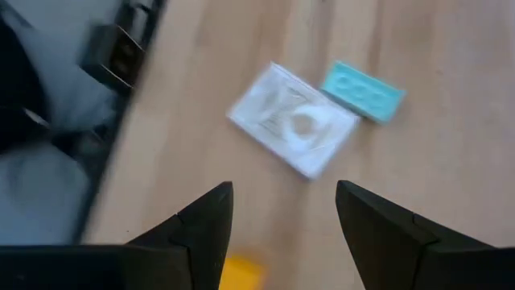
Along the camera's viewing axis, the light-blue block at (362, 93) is 22.0 centimetres out.
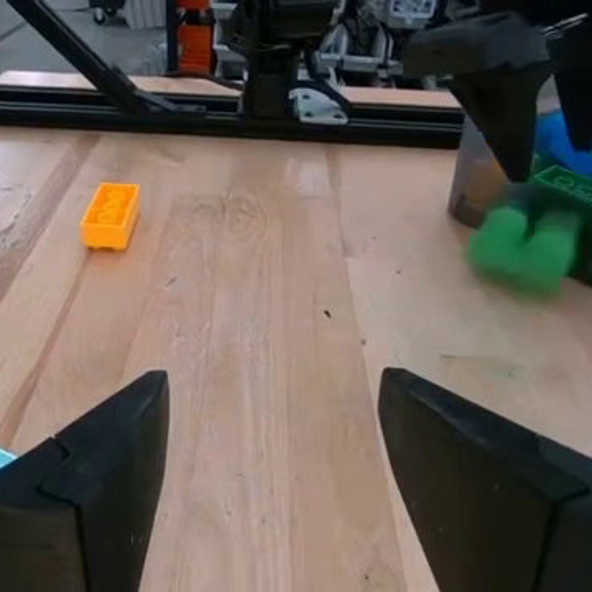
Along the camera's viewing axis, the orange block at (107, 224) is 38.5 centimetres out.
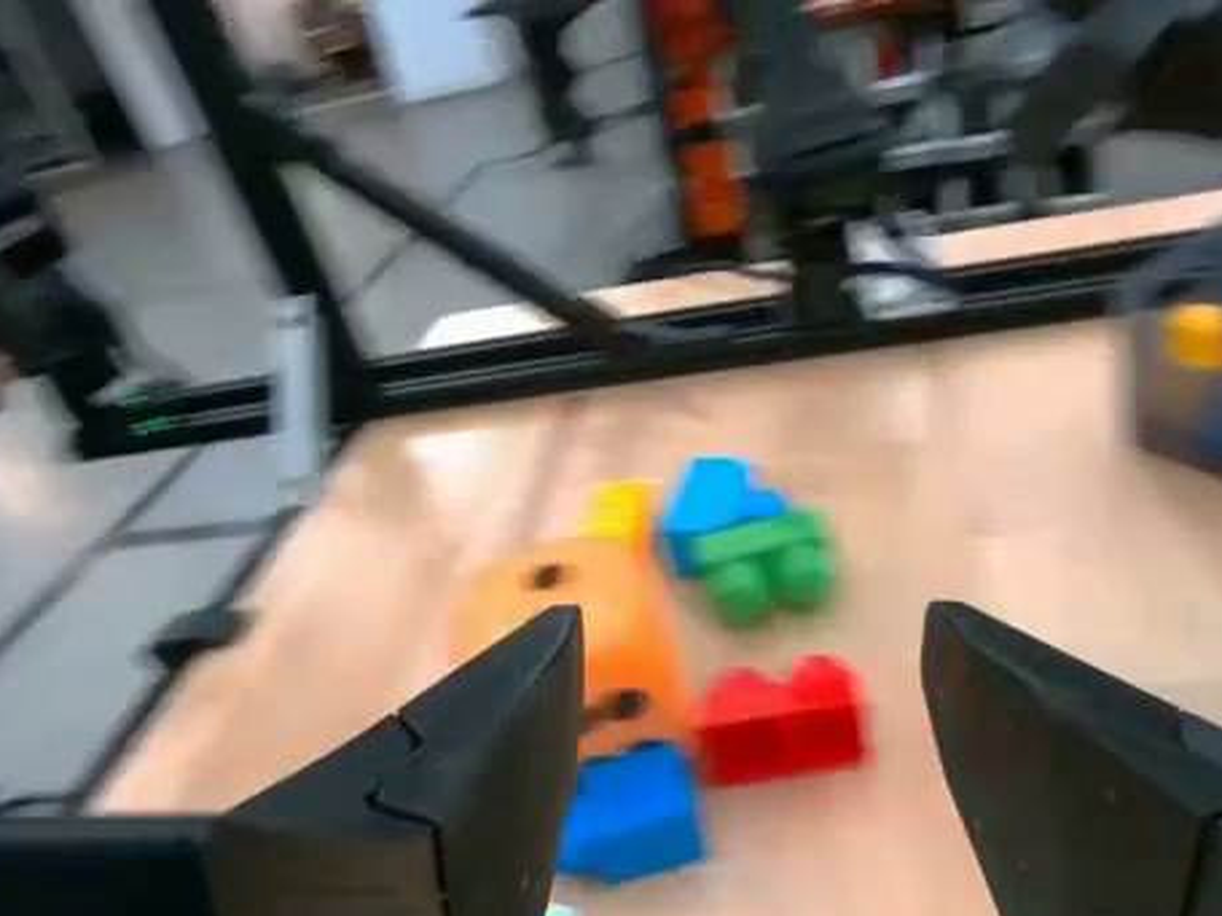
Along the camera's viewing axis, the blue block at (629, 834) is 30.1 centimetres out.
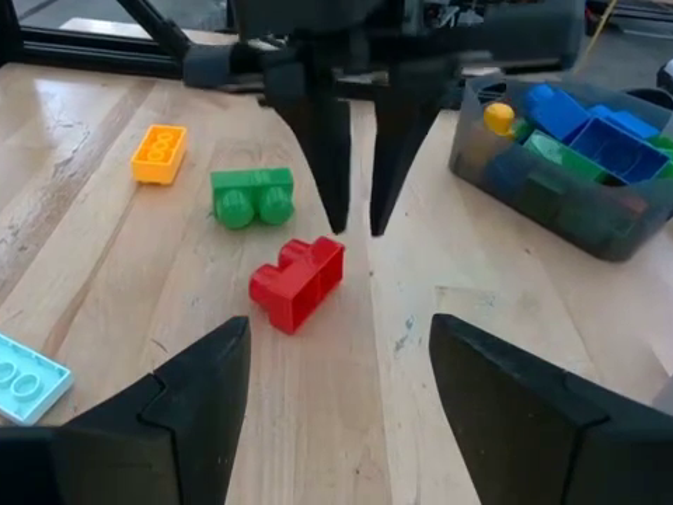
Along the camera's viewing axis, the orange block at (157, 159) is 37.5 centimetres out.
